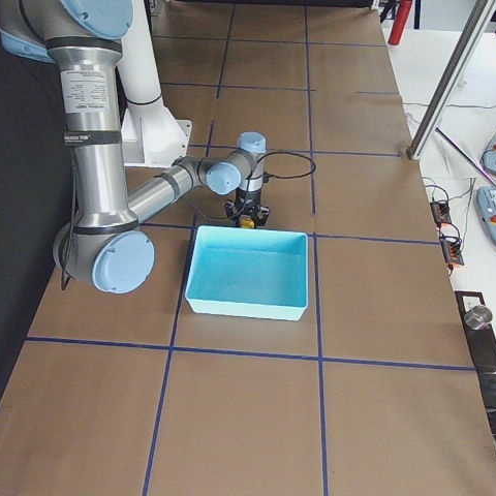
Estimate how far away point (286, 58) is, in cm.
185.6
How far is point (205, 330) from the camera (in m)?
1.05
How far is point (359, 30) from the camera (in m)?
2.00
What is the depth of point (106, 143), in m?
0.63
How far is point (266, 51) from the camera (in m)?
1.88
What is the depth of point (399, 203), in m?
1.32
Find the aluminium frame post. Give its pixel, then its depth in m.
(481, 17), 1.018 m
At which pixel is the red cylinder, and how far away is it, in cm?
(401, 18), 201.2 cm
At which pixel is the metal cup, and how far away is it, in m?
(478, 316), 1.093 m
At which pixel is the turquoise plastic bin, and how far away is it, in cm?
(253, 273), 114.9 cm
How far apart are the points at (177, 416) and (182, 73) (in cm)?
147.9
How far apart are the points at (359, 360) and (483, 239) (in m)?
0.73
